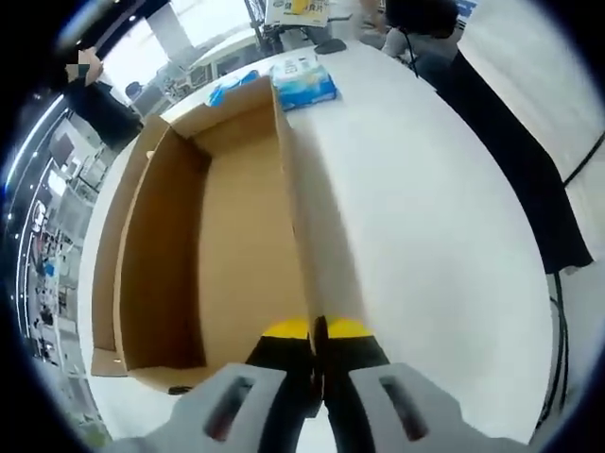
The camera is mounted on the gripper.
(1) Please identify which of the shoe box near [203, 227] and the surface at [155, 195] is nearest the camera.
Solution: The surface at [155, 195].
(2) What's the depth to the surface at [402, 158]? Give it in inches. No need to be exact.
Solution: Around 8 in.
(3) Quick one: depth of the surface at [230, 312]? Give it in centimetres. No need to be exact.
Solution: Around 17 cm.
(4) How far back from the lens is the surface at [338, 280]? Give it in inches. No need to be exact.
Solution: Around 6 in.
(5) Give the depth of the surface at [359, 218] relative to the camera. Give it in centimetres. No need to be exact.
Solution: Around 18 cm.
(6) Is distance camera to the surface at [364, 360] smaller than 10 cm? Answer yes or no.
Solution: Yes.
